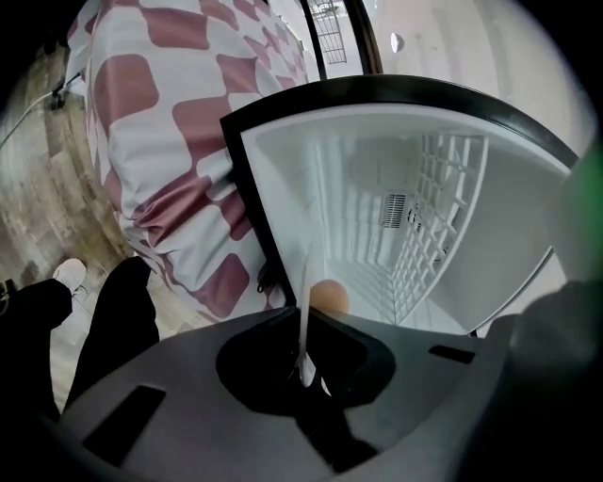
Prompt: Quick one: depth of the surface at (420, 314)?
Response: About 25.6 centimeters

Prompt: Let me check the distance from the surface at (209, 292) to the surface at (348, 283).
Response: About 33.3 centimeters

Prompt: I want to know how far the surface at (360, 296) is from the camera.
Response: About 33.5 centimeters

